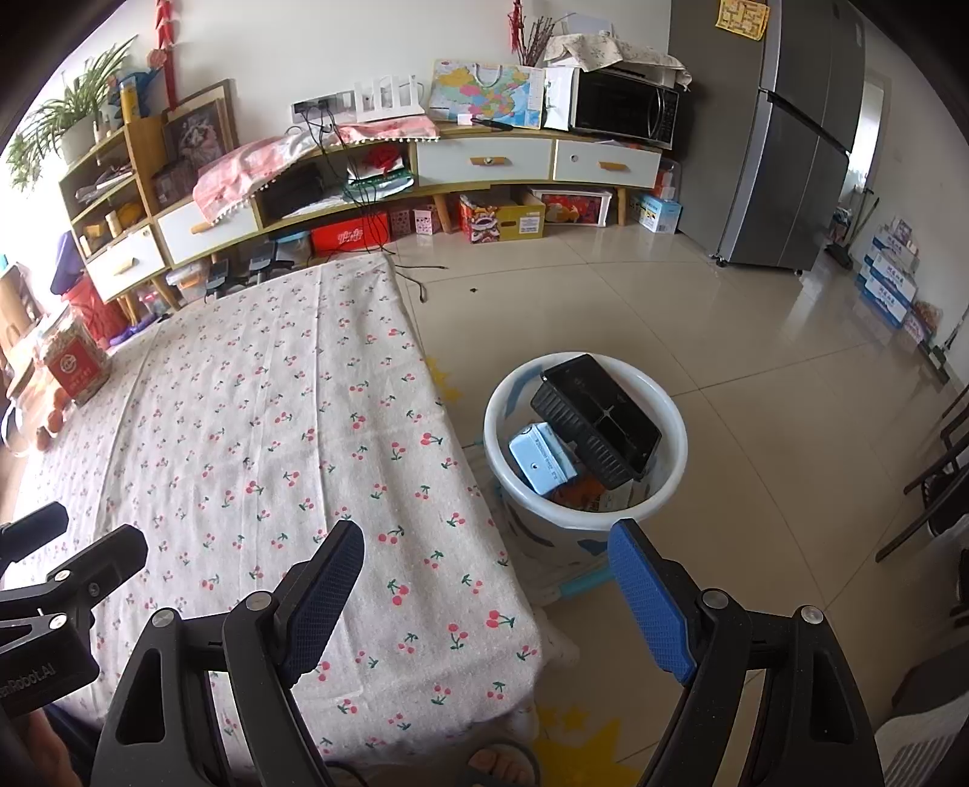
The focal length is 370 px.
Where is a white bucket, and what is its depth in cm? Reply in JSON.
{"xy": [665, 418], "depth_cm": 33.2}
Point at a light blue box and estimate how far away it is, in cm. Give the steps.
Pixel: (538, 464)
Edge pixels: (523, 428), (559, 486)
Apparent span = √((559 − 523)² + (486 − 428)²) = 68 px
True span ≈ 5.3 cm
Depth = focal length × true span / apparent span = 370 × 5.3 / 68 = 28.8 cm
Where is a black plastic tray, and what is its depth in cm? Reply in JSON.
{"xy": [597, 418], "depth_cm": 29.1}
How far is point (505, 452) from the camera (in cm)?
33.0
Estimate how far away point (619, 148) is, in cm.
103.0
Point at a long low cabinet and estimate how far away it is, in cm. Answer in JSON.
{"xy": [485, 160], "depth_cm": 100.0}
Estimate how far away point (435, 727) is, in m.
0.165
